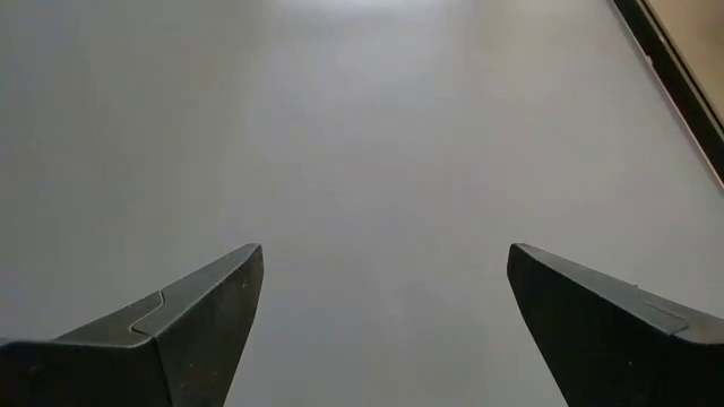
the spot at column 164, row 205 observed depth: 24.0 cm
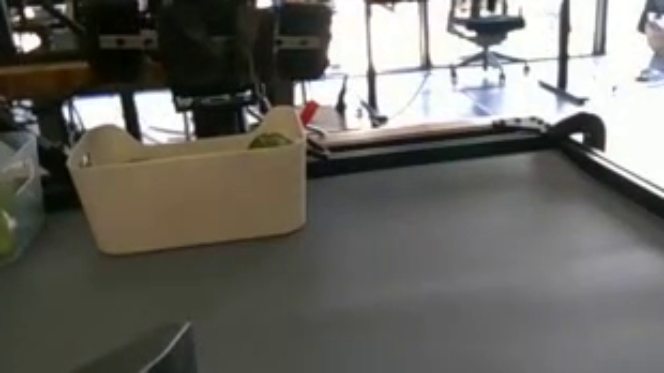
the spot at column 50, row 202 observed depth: 72.2 cm
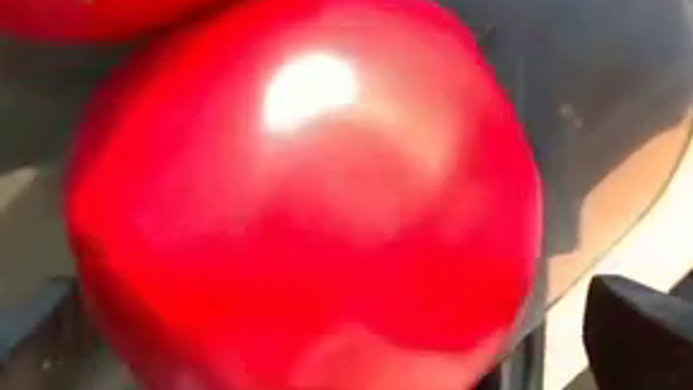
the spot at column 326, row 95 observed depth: 9.3 cm
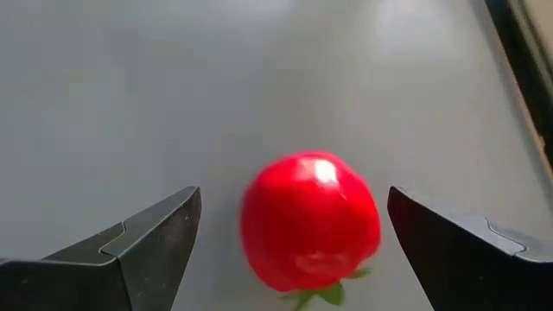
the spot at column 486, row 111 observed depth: 22.9 cm
